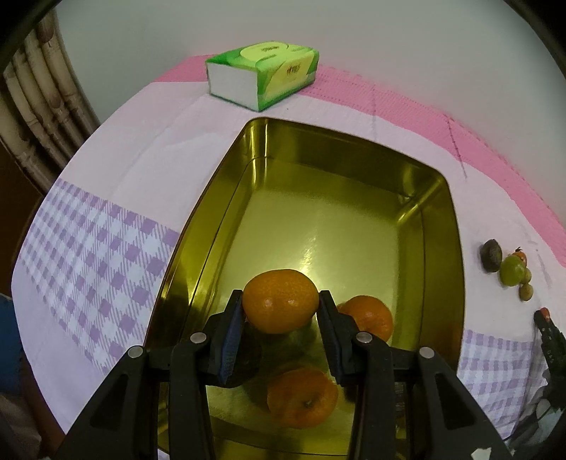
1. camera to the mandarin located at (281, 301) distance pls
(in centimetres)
approximately 10.2 cm
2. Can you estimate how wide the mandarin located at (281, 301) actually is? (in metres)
approximately 0.039 m
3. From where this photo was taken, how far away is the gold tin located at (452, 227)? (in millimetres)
approximately 125 mm
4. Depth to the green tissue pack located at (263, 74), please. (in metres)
approximately 0.186 m
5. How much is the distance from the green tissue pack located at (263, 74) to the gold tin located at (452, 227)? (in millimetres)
approximately 233 mm
